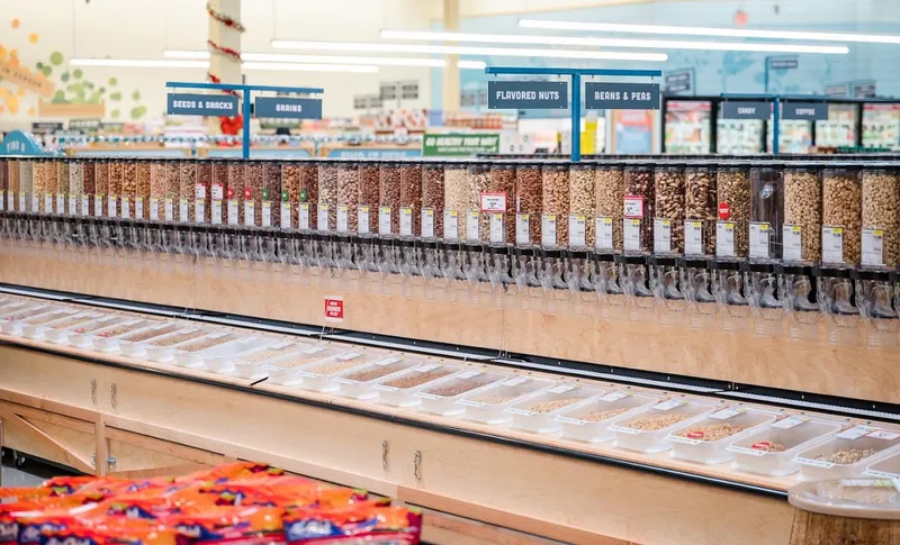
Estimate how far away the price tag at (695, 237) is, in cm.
424.6
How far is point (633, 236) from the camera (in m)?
4.426
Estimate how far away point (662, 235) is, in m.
4.328
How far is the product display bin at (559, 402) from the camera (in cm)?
459.4
